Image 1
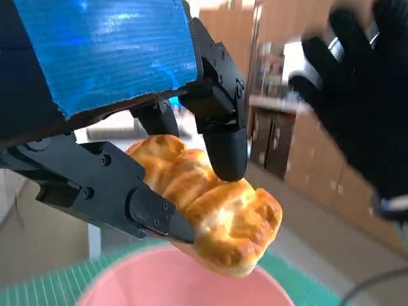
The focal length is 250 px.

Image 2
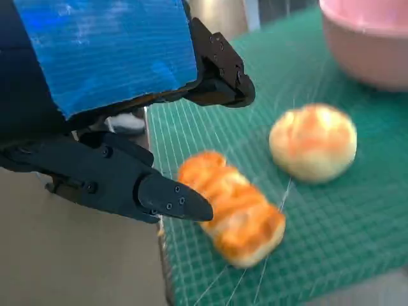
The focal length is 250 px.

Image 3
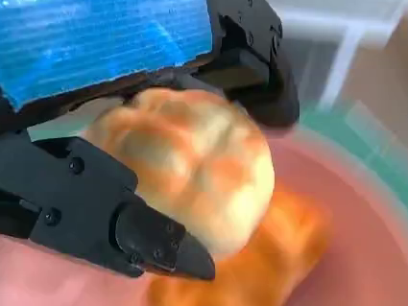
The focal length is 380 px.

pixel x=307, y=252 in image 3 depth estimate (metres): 0.182
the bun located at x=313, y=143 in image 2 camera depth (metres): 0.226
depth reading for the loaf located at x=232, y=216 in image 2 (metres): 0.188
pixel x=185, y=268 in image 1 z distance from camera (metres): 0.289
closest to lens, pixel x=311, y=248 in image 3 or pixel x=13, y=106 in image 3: pixel x=13, y=106 in image 3
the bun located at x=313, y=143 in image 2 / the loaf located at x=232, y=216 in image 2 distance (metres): 0.104
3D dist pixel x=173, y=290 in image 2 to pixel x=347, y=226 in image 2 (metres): 0.160
